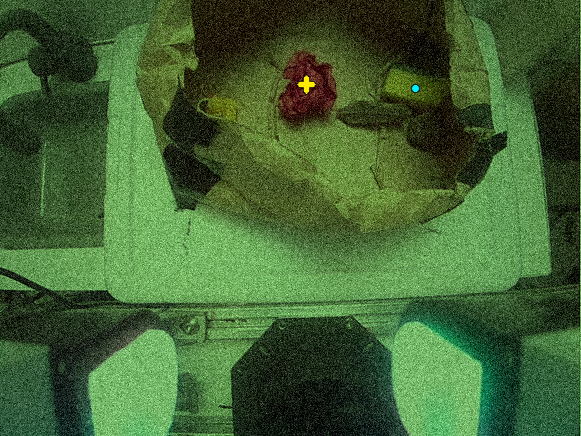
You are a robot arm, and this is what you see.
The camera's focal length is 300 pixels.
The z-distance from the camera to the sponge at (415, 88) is two hundred sixty-six millimetres.
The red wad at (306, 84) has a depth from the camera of two hundred sixty-eight millimetres.
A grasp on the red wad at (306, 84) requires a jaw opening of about forty-four millimetres.
